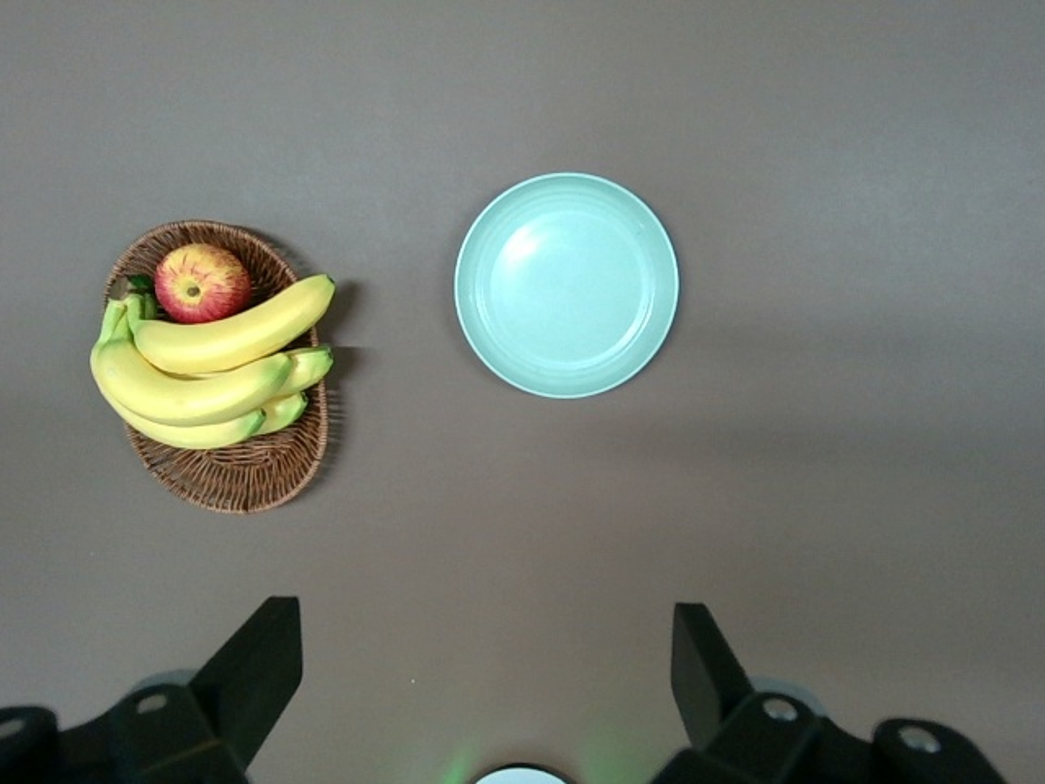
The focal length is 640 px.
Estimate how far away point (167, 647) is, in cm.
69.9
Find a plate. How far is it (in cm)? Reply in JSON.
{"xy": [567, 268], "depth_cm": 58.0}
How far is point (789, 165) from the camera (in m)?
0.552
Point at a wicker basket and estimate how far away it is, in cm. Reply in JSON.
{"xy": [255, 474], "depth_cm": 63.5}
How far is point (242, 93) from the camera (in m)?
0.563
